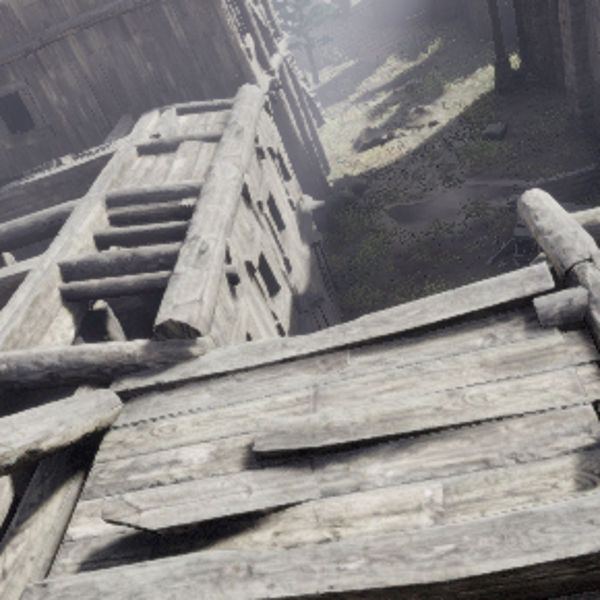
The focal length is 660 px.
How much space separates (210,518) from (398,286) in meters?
12.4

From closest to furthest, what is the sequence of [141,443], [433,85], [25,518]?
[25,518], [141,443], [433,85]

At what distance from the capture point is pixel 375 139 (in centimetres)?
2504

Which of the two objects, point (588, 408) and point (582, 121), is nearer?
point (588, 408)

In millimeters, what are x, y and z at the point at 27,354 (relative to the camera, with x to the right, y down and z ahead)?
(-2818, 587, 6889)

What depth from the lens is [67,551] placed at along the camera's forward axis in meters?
5.14

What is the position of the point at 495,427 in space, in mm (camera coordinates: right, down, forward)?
(1416, 930, 4723)

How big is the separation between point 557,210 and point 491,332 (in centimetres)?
217

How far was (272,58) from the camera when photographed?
63.8 feet

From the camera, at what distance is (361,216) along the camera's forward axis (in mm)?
19967

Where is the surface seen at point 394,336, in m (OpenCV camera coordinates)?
(0.84, 0.34, 5.89)

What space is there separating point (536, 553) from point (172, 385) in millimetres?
3833

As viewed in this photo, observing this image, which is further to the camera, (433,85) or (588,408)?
(433,85)

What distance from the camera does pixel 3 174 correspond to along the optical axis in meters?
17.3

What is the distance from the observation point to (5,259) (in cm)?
1123

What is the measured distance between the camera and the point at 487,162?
21.4 meters

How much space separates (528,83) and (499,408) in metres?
23.9

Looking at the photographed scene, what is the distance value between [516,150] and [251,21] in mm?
9444

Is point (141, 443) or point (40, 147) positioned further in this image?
point (40, 147)

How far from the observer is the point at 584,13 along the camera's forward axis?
61.9 feet

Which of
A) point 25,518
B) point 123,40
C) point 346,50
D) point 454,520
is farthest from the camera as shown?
point 346,50

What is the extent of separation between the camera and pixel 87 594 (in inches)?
179

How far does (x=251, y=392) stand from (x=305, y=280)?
668 centimetres
